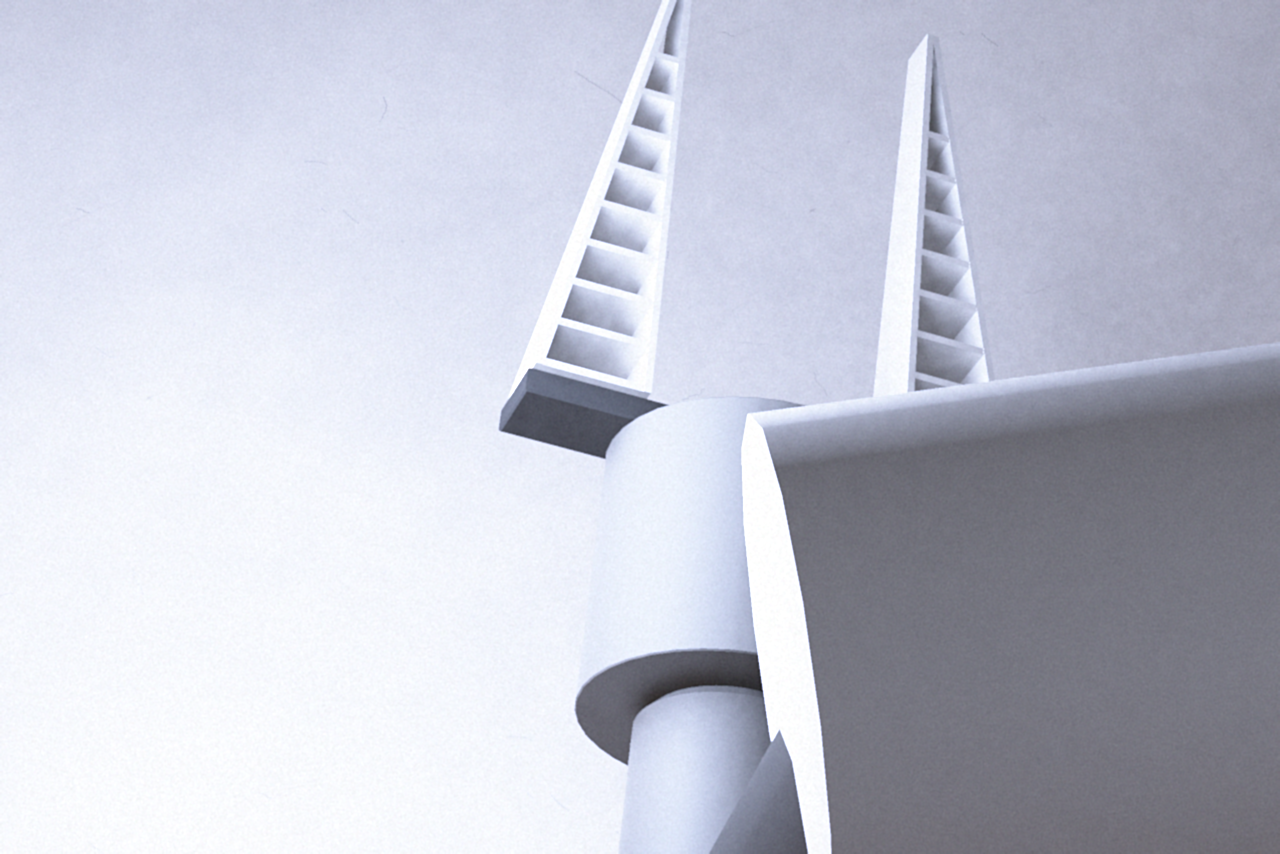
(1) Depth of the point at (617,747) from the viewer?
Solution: 81.0 centimeters.
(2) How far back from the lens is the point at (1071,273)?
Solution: 105.1 centimeters.
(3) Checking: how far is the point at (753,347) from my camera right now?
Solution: 103.9 centimeters.
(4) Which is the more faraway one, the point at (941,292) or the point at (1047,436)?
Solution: The point at (941,292).
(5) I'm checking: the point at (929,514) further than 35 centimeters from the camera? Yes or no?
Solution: Yes.
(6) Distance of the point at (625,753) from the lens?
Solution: 81.2 centimeters.
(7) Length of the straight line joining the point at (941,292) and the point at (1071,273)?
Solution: 18.8 centimeters.
